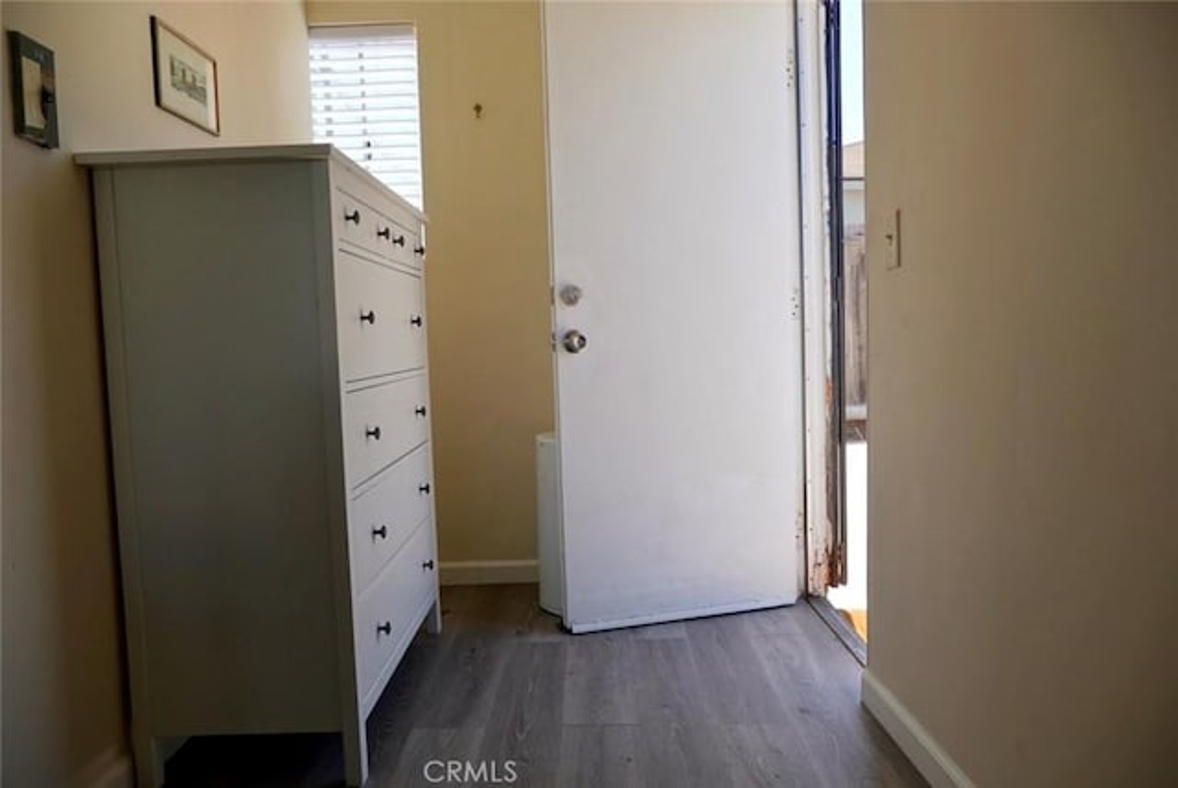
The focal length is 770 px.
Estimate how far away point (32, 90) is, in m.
1.34
